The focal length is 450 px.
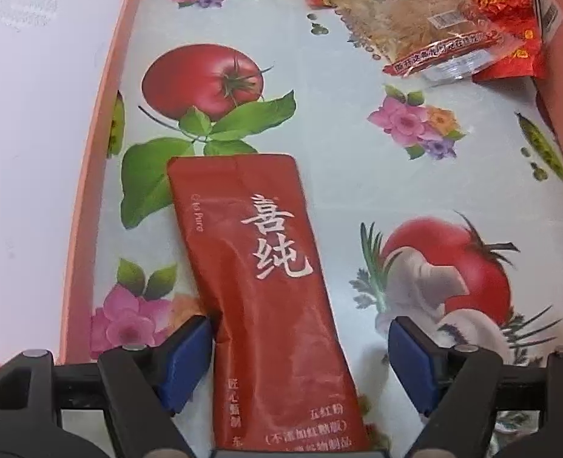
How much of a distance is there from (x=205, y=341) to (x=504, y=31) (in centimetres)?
29.0

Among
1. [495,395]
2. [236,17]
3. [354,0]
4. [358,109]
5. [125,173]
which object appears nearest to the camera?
[495,395]

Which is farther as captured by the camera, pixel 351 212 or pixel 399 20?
pixel 399 20

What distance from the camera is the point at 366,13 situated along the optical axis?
1.001 ft

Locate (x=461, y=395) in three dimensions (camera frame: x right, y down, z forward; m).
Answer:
(0.034, 0.032, 0.078)

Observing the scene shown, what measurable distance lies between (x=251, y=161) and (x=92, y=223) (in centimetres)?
7.5

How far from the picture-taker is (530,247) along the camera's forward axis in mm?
214

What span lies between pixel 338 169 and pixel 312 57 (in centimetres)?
9.0

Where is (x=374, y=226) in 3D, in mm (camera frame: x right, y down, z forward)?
(42, -1, 208)

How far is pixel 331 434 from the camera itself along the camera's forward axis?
5.68 inches

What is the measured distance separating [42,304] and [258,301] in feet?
0.297

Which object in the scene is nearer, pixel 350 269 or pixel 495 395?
pixel 495 395

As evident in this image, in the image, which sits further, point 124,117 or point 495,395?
point 124,117

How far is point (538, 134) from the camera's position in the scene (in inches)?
10.34

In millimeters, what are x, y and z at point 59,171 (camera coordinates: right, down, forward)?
(-108, -27, 202)

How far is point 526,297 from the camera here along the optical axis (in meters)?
0.198

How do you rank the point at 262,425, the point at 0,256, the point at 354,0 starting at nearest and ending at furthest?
the point at 262,425
the point at 0,256
the point at 354,0

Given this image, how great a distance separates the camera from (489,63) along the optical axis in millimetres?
271

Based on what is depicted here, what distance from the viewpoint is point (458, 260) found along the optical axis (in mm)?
204

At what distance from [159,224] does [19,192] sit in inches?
2.92

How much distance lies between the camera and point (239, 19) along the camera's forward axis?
283mm

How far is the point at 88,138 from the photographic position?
0.176 m

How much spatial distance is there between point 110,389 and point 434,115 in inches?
9.33
